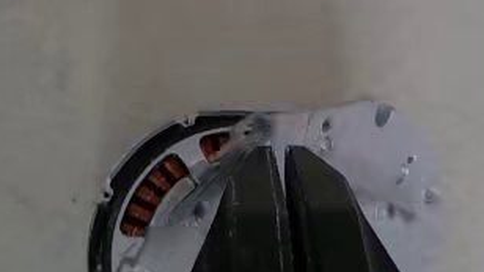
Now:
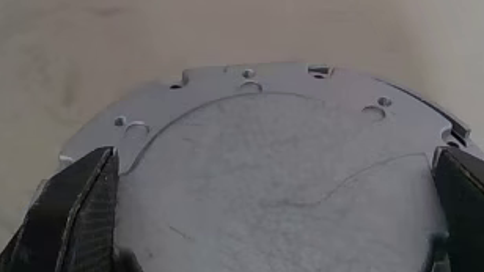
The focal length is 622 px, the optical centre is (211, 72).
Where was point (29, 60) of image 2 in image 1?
[15, 43]
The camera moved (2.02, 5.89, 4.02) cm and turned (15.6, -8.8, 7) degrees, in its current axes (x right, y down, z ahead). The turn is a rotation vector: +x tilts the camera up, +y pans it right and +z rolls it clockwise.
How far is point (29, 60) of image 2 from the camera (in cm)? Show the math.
In image 1: (15, 43)
Lens distortion: small
With the camera's turn undone = (15, 43) rotated by (-15.6, 8.8, -7) degrees = (120, 231)
Disparity in y = 231 - 60 = 171 px
Pixels from centre = 231 - 72 = 159 px
Depth = (focal length · move down - pixels from centre · move ahead) / disparity = (622 · 5.89 - 159 · 4.02) / 171 = (3663.58 - 639.18) / 171 = 3024.4 / 171 = 17.7 cm
